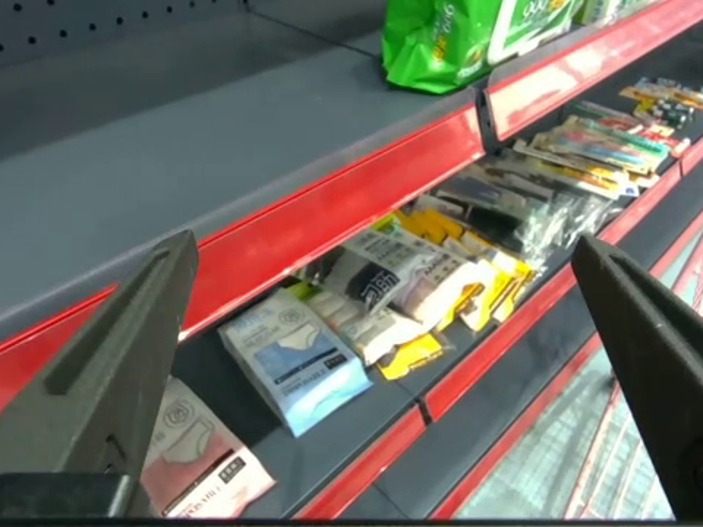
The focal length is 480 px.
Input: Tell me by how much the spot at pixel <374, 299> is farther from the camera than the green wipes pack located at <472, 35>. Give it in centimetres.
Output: 36.5 cm
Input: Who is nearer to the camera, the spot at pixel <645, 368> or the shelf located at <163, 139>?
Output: the spot at pixel <645, 368>
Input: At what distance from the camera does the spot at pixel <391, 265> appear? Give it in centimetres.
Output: 70.5 cm
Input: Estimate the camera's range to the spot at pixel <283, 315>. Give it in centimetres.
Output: 71.3 cm
